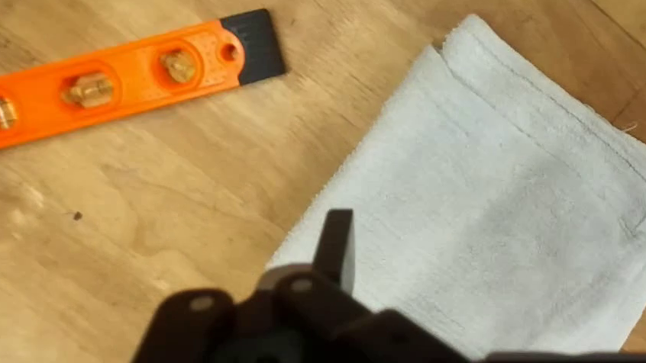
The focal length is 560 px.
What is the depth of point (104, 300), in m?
0.37
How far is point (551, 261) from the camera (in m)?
0.35
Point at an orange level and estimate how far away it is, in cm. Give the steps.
Pixel: (205, 59)
Opposite edges: (85, 55), (102, 121)
Size in the image = √((102 − 85)² + (121 − 55)²) = 68 px
Physical size ≈ 3.9 cm
Distance from the camera = focal length × physical size ÷ size in the image = 560 × 3.9 ÷ 68 = 32.1 cm
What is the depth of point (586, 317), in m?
0.36
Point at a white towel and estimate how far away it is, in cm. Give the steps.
Pixel: (508, 196)
Opposite edges: (365, 135), (631, 330)
Size in the image = √((631 − 365)² + (330 − 135)²) = 330 px
Physical size ≈ 21.3 cm
Distance from the camera = focal length × physical size ÷ size in the image = 560 × 21.3 ÷ 330 = 36.1 cm
